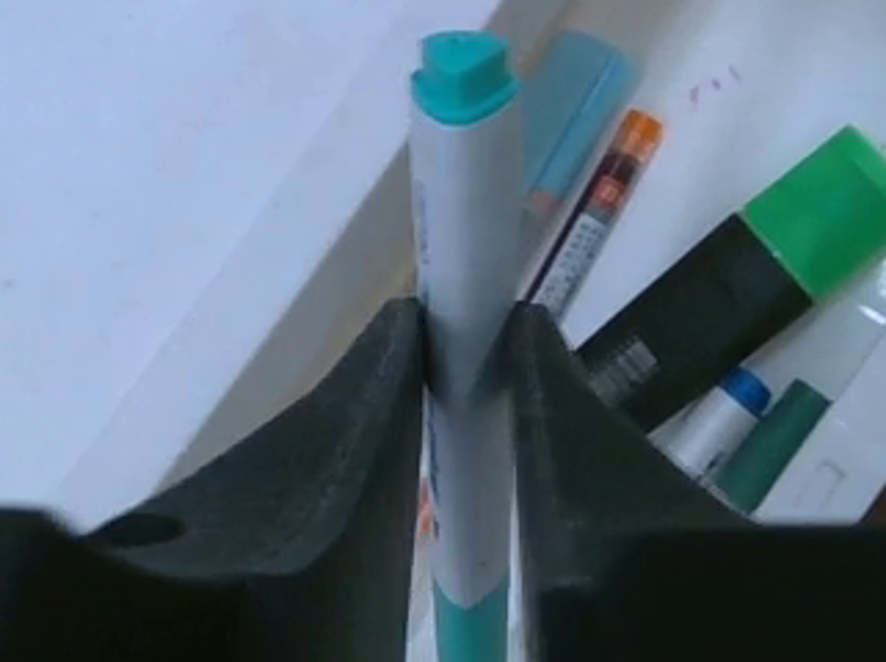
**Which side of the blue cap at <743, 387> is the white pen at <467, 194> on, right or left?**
left

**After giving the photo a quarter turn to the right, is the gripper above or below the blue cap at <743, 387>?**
above

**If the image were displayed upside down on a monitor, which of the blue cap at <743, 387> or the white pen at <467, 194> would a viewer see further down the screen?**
the white pen

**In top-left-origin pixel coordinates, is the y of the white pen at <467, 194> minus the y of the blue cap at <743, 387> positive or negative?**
negative

